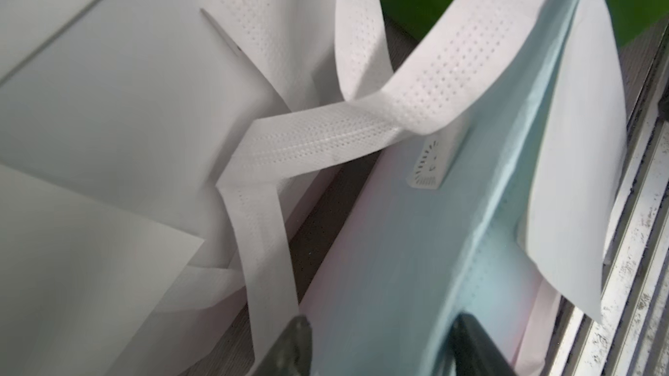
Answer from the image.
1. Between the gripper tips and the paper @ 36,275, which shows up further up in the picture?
In the picture, the paper @ 36,275 appears further up.
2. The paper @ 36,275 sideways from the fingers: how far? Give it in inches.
Approximately 4.3 inches left.
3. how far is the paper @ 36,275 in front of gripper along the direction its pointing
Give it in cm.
1.4 centimeters in the pointing direction.
